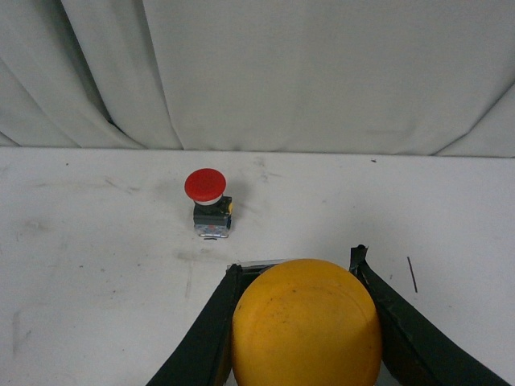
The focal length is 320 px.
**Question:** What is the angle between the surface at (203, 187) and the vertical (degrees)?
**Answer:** 83

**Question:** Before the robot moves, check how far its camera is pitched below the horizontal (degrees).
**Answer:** 52

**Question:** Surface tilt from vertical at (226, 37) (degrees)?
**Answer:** 4

